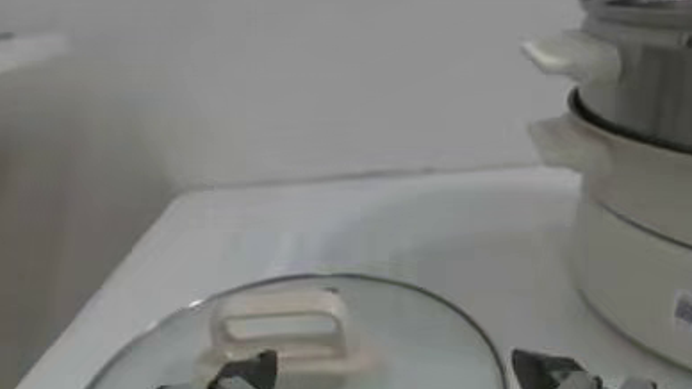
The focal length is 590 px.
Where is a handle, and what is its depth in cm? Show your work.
Pixel: (576, 56)
Edges: (528, 57), (619, 57)
Span in the image = 619 - 528 = 91 px
Physical span ≈ 5.5 cm
Depth = focal length × physical span / span in the image = 590 × 5.5 / 91 = 35.7 cm
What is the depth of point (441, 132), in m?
0.718
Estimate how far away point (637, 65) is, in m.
0.326
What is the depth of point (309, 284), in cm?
51.1
